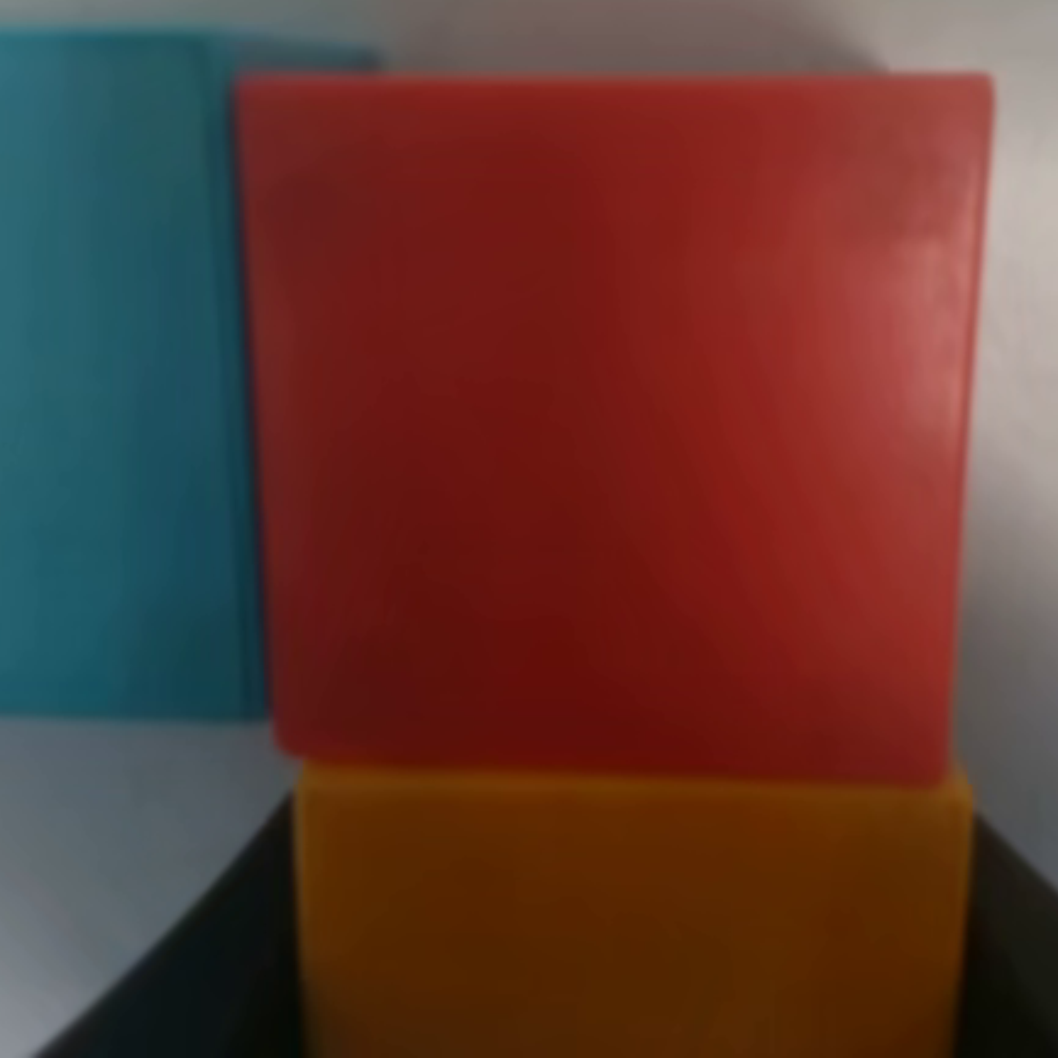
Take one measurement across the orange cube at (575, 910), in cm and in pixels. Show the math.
Real size: about 4.1 cm
Endpoints: (299, 910), (966, 910)
Apparent size = 966 - 299 = 667 px
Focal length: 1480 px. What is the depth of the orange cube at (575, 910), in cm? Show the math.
Distance from the camera = focal length * real size / apparent size = 1480 * 4.1 / 667 = 9.1 cm
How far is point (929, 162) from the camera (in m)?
0.084
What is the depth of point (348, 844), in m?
0.091
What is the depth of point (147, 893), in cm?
14.1
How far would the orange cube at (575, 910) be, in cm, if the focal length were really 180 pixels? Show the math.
Distance from the camera = focal length * real size / apparent size = 180 * 4.1 / 667 = 1.1 cm
